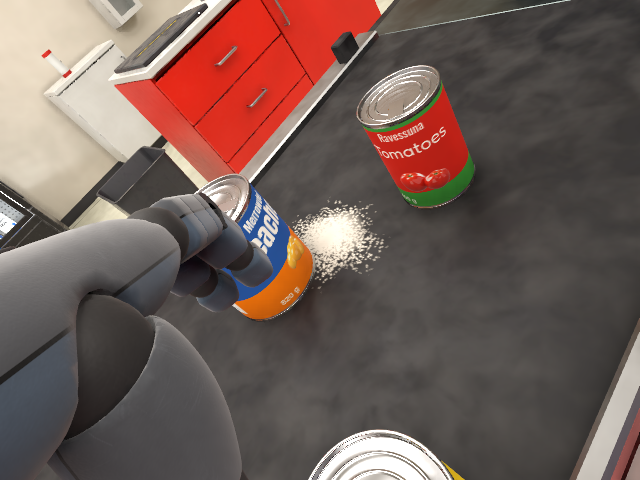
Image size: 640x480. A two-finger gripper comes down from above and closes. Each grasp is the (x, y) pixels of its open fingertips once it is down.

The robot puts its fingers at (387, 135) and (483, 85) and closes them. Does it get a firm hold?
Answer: No

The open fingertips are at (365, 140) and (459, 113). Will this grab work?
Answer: Yes

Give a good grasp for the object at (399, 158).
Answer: [[365, 146], [457, 97]]

